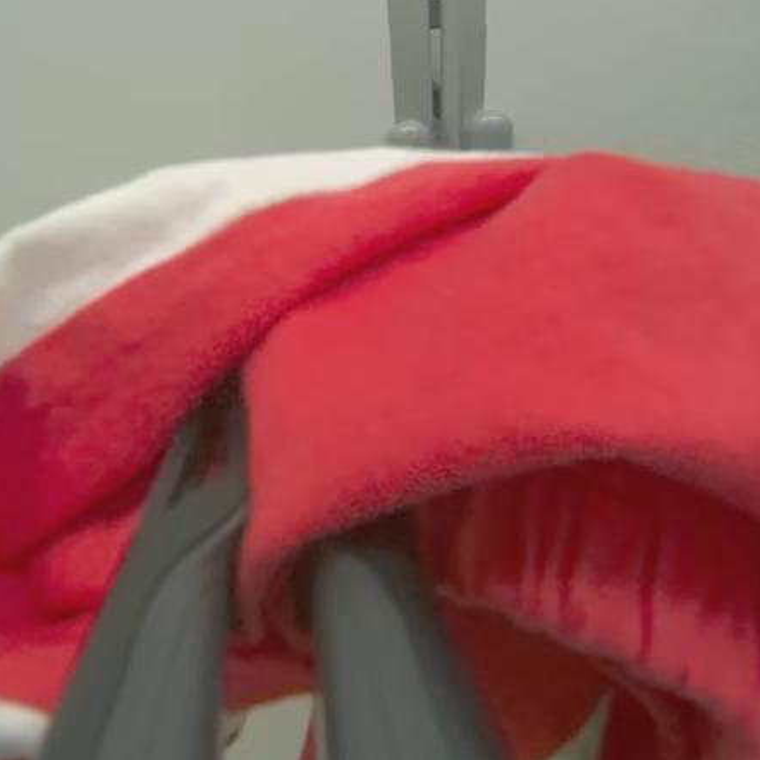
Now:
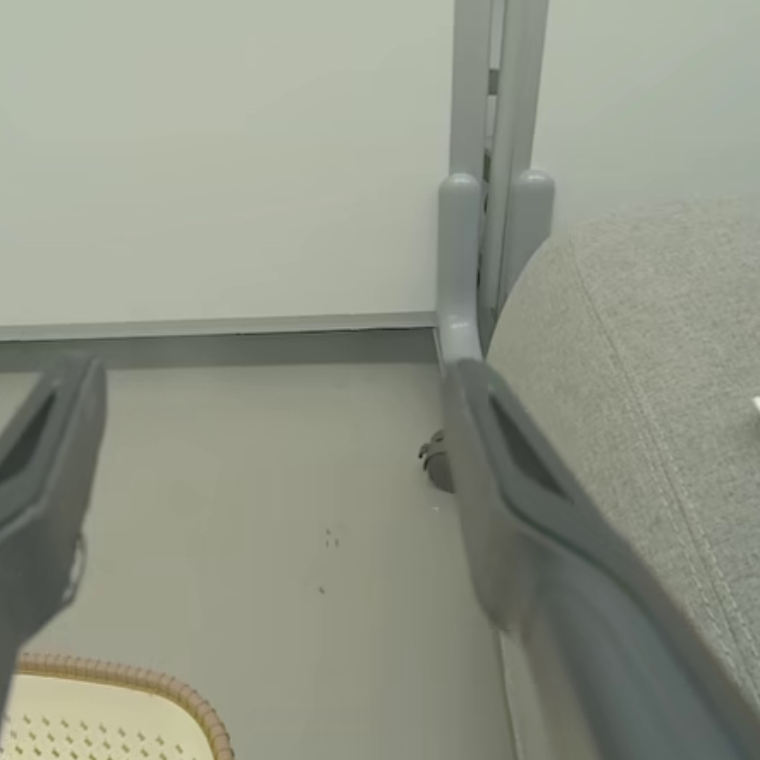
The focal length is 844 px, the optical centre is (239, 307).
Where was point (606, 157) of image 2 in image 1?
[567, 89]
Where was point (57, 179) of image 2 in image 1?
out of view
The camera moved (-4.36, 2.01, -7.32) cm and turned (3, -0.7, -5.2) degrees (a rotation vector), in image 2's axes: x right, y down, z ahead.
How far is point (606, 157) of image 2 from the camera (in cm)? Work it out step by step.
Same point in image 1: (567, 89)
Lens distortion: small
Corrected for the turn = (567, 89) rotated by (-3, 0.7, 5.2) degrees = (592, 165)
Shift in x = 592 − 606 = -14 px
Pixels from centre = 592 − 239 = 353 px
Depth = (focal length × move right − pixels from centre × move ahead) / shift = (844 × (-4.36) − 353 × (-7.32)) / (-14) = (-3679.84 − (-2583.96)) / (-14) = -1095.88 / (-14) = 78.3 cm
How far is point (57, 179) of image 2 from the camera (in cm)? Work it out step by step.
Same point in image 1: out of view, so can't triangulate
Estimated depth ≈ 85.4 cm
